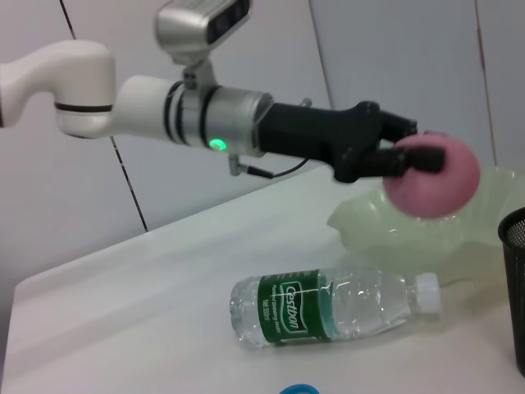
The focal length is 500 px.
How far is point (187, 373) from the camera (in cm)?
44.3
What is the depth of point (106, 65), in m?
0.44
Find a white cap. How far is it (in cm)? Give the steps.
Location: (427, 283)
Edges: (426, 273), (429, 314)
Apparent size = sqrt((429 - 426)**2 + (314 - 273)**2) = 41 px
True size ~ 3.2 cm
Depth = focal length * true size / apparent size = 500 * 3.2 / 41 = 39.0 cm
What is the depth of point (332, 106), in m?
0.96
